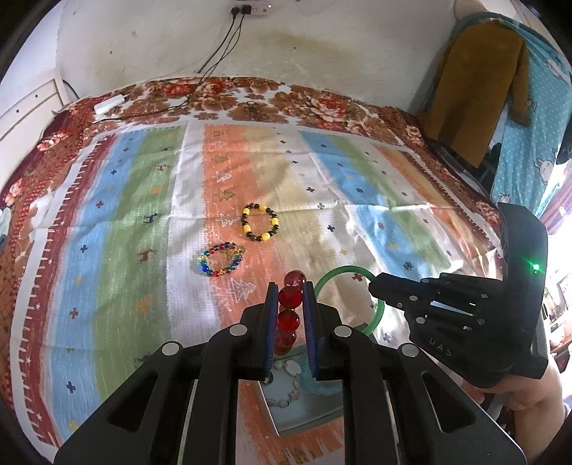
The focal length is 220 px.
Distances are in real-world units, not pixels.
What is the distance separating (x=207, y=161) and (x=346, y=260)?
0.380 m

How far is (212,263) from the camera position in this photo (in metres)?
0.313

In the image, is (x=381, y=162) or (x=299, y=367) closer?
(x=299, y=367)

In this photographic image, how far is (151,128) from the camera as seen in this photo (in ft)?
1.720

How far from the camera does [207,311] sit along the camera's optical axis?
0.261 metres

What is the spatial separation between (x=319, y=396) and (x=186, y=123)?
75.6 centimetres

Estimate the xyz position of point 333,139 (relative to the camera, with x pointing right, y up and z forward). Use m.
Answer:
(0.159, 0.350, 0.732)

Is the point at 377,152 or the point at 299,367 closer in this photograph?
the point at 299,367

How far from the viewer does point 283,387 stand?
0.219 m

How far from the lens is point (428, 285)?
16.5 cm

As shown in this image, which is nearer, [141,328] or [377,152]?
[141,328]

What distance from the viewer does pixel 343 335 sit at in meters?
0.071

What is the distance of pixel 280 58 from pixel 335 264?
96.0 centimetres

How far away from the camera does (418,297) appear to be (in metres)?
0.152

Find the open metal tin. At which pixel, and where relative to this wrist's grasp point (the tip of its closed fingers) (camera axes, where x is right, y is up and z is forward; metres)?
(304, 411), offset (0.017, -0.175, 0.070)

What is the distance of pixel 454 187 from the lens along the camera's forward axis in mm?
797

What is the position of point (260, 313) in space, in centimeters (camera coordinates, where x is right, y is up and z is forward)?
(-1.3, -3.3, 8.9)
